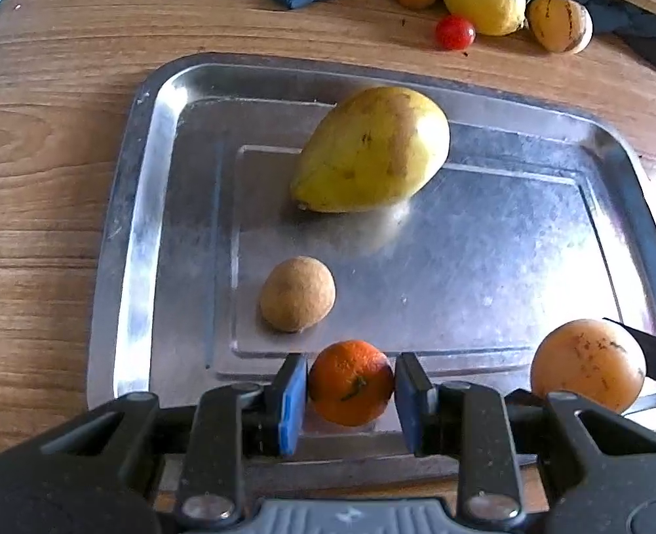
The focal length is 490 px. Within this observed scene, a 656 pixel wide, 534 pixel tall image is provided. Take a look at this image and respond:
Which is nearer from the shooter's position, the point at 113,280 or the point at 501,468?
the point at 501,468

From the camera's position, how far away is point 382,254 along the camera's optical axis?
0.719ft

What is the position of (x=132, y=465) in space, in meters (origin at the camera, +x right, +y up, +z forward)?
(-0.032, -0.033, 0.070)

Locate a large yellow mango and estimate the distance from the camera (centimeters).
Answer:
(371, 148), 18.7 centimeters

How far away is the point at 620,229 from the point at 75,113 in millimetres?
320

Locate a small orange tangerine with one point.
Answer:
[350,382]

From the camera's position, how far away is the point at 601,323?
0.157 meters

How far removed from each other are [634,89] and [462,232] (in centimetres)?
26.2

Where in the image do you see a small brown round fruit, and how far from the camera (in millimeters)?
(297, 294), 180 millimeters

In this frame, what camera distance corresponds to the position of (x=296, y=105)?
9.64 inches

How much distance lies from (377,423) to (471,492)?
12.4 centimetres

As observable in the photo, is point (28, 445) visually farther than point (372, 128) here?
No

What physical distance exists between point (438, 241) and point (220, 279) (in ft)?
0.341

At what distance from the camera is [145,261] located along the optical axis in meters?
0.189

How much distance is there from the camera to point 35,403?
0.519 ft

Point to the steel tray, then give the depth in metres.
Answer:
[130, 214], 0.184 metres

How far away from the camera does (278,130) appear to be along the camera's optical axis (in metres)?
0.236

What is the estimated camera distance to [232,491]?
0.065 metres

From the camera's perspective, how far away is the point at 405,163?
190 mm

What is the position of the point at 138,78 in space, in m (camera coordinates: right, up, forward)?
(-0.104, 0.101, 0.234)

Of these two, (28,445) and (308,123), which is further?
(308,123)
